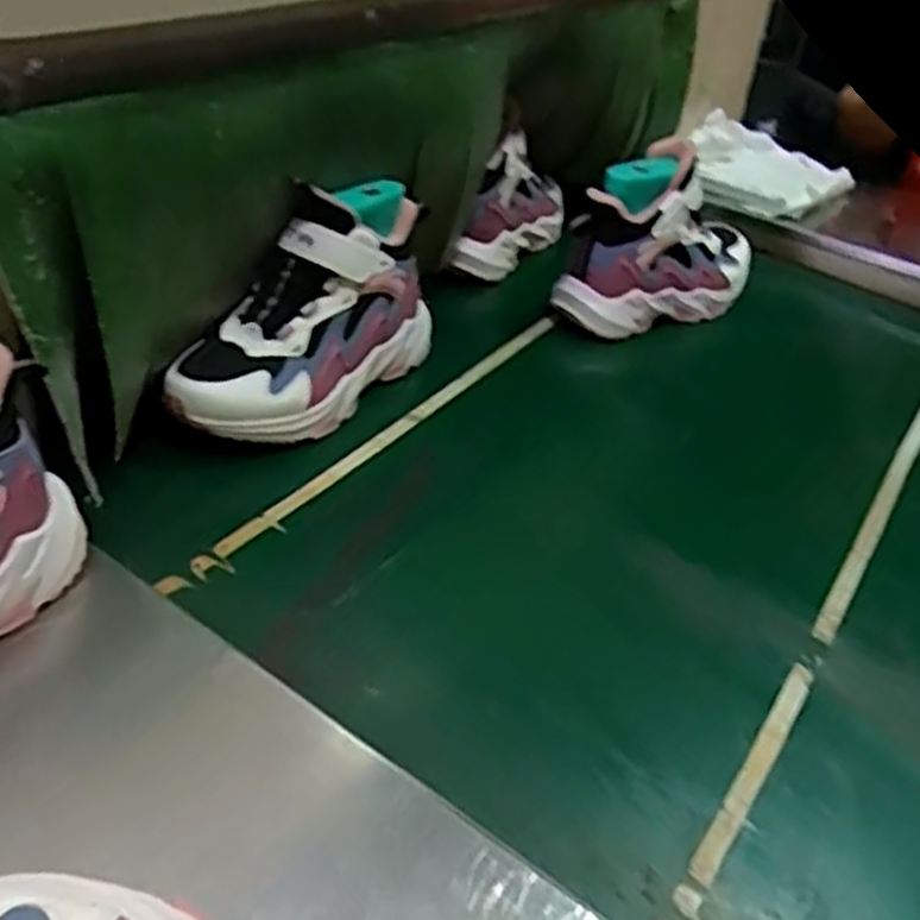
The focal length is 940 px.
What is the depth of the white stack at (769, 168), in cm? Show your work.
Edge pixels: (693, 130), (835, 198)
Real size parallel to the image plane ≈ 18.0 cm
Size in pixels = √((835 − 693)² + (198 − 130)²) = 157 px
Depth = focal length × real size ÷ size in pixels = 940 × 18.0 ÷ 157 = 107.8 cm
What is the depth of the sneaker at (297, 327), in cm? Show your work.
Edge pixels: (400, 182), (225, 439)
Real size parallel to the image plane ≈ 21.6 cm
Size in pixels = √((400 − 225)² + (439 − 182)²) = 311 px
Depth = focal length × real size ÷ size in pixels = 940 × 21.6 ÷ 311 = 65.3 cm
